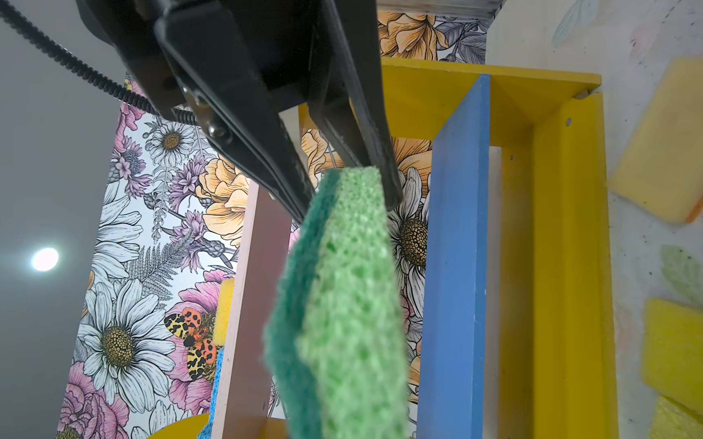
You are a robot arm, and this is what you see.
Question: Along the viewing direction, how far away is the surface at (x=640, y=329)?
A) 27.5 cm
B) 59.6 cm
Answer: A

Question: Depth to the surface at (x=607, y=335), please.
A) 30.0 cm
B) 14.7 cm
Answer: A

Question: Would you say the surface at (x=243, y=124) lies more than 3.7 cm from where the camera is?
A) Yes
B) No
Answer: A

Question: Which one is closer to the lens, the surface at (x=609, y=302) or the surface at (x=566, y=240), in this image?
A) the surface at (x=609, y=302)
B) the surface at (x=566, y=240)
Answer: A

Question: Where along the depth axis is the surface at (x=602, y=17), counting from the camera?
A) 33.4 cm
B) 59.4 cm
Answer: A

